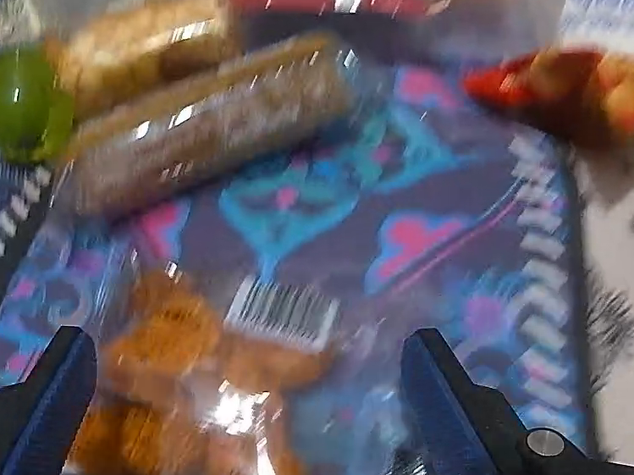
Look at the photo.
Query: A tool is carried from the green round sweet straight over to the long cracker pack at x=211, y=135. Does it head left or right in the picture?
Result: right
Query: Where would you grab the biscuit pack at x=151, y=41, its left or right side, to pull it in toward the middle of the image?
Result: right
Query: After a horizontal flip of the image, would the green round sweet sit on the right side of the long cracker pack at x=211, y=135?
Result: yes
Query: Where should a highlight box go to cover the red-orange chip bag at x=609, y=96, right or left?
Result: right
